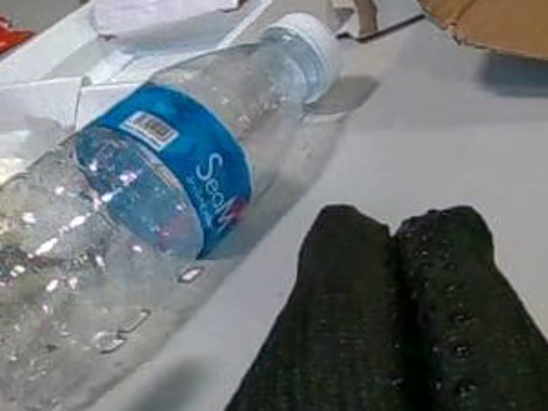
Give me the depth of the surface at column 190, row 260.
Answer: 8.6 inches
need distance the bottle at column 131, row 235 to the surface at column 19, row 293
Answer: 1.2 inches
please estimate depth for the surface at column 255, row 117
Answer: 9.1 inches
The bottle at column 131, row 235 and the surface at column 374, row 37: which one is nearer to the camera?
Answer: The bottle at column 131, row 235
